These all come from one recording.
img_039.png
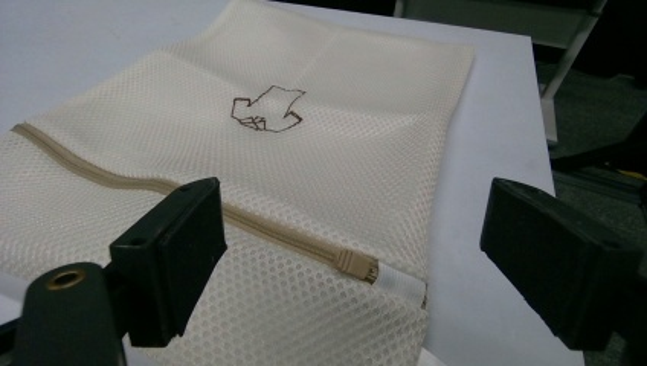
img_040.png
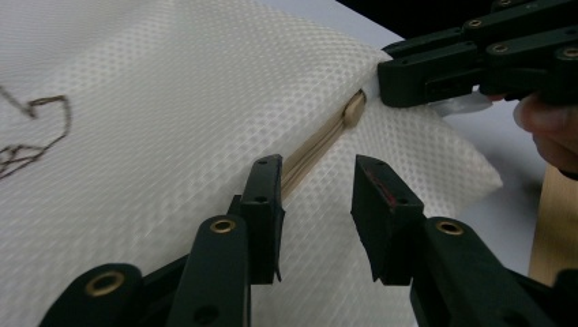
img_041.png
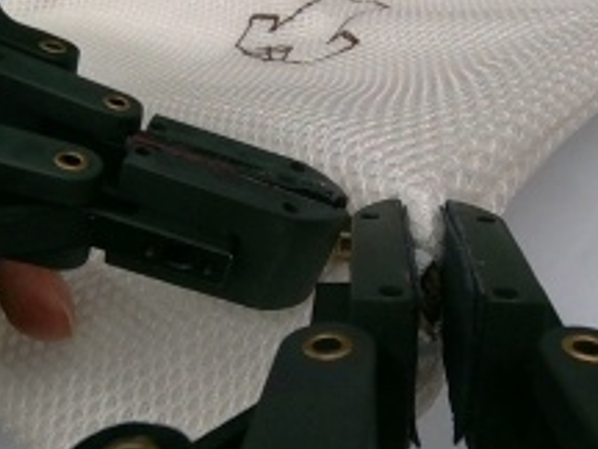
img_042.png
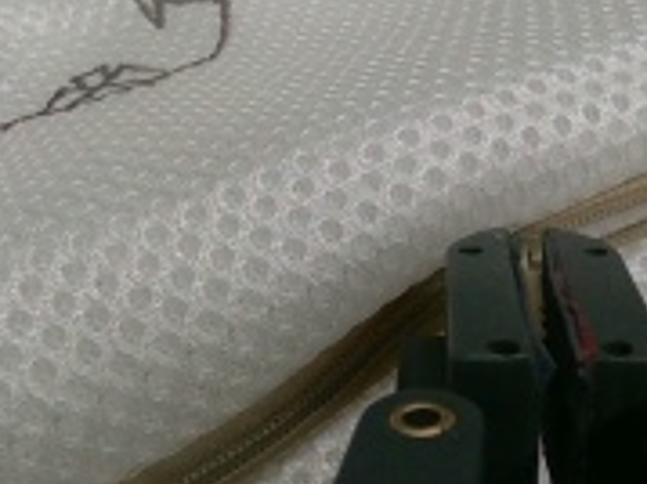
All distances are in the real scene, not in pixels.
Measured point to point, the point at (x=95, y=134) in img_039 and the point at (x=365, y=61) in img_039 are 0.246 m apart.
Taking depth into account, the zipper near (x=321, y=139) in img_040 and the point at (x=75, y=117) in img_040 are 0.130 m apart.
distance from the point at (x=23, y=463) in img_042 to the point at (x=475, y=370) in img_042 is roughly 0.055 m
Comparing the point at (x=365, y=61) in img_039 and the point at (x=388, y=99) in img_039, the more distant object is the point at (x=365, y=61) in img_039.
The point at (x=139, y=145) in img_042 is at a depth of 0.124 m.
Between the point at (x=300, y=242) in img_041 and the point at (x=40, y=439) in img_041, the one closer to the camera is the point at (x=300, y=242) in img_041.
